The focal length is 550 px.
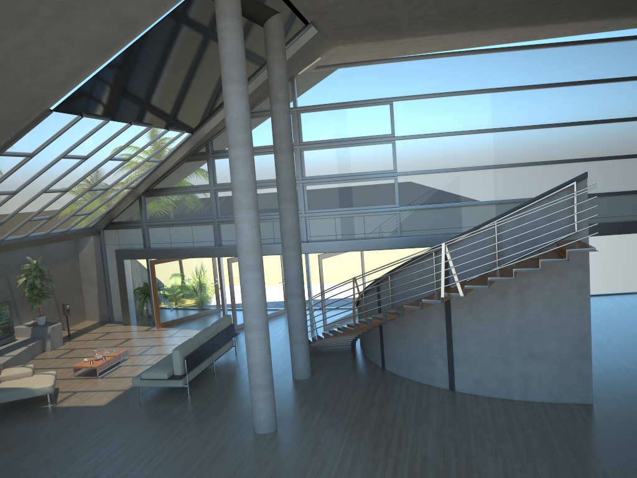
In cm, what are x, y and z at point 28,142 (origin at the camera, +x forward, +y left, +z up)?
(921, 483, 161)

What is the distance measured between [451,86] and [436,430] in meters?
8.70

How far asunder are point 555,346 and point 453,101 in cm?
711

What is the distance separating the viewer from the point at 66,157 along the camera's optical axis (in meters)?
10.5

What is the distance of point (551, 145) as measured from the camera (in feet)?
44.7

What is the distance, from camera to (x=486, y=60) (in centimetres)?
1353

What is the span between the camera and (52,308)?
52.7ft

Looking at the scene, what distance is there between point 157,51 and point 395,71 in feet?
22.0

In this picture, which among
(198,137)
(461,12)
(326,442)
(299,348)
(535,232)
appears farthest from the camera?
(198,137)

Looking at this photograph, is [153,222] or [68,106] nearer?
[68,106]

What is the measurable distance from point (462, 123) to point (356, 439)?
8.60 metres

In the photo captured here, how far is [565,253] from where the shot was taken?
24.7ft

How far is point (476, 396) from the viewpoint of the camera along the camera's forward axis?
932 centimetres

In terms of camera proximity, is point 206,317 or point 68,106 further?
point 206,317

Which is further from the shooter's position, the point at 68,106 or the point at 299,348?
the point at 299,348

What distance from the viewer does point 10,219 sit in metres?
11.9

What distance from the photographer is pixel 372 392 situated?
9.85 metres

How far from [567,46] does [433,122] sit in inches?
144

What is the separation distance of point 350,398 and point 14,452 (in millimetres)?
5398

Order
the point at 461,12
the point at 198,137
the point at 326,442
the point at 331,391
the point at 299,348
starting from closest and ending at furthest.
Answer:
the point at 326,442, the point at 331,391, the point at 299,348, the point at 461,12, the point at 198,137

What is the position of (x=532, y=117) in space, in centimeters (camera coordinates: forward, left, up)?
(1359, -528, 298)

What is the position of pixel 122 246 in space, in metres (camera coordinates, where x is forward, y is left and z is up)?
(16.56, 5.89, -0.21)

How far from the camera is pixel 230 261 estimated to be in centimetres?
1472
